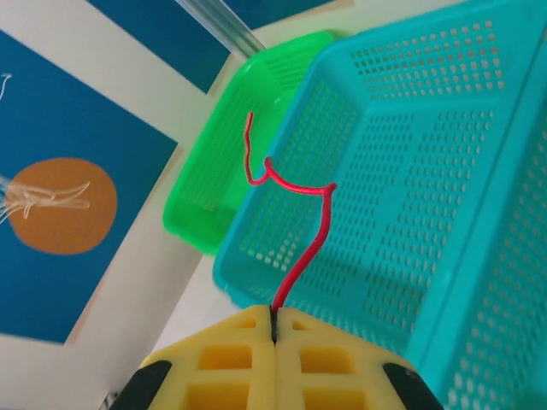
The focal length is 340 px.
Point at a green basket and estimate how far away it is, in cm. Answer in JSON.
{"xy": [208, 194], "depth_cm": 64.1}
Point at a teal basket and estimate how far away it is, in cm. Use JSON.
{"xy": [419, 113], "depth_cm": 42.2}
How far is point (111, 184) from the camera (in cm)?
57.2
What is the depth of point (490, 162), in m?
0.233
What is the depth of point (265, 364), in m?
0.064
